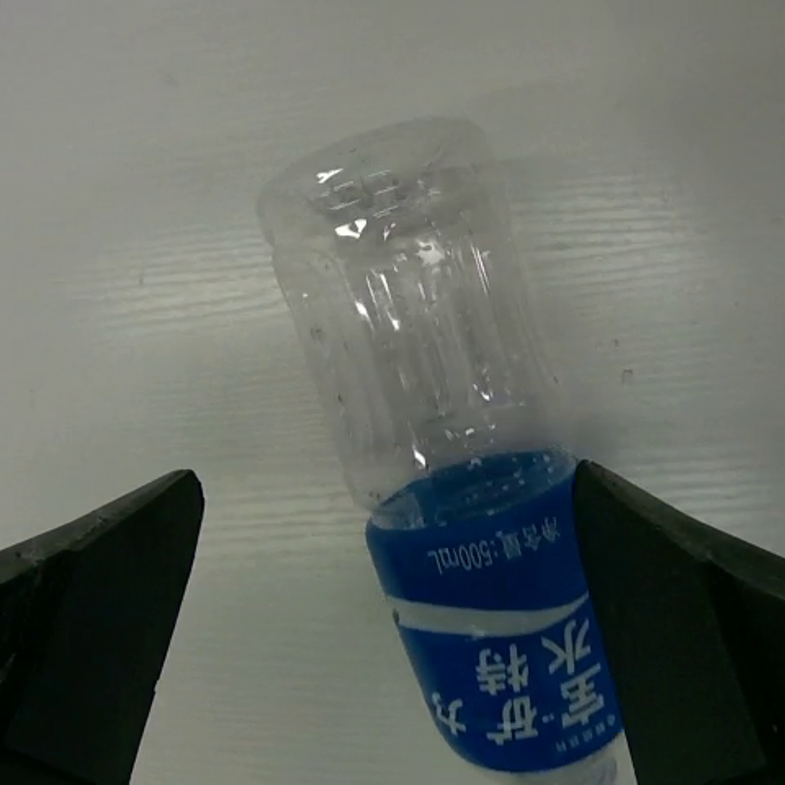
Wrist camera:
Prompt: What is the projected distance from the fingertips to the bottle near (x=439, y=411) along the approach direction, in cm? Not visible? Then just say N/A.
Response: about 5.1 cm

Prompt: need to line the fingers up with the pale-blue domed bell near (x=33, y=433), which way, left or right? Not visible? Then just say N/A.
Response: N/A

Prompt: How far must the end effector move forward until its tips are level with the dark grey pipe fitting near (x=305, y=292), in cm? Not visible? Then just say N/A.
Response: N/A

